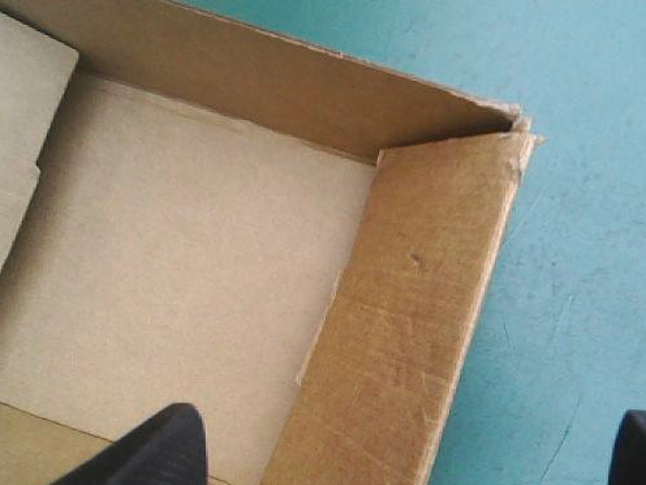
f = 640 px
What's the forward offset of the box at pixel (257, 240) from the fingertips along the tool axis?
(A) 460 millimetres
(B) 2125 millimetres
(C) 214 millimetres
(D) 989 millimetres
(C) 214 millimetres
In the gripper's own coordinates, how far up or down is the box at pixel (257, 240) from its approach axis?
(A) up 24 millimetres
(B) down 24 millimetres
(B) down 24 millimetres
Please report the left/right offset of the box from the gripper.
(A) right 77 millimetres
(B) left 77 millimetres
(B) left 77 millimetres
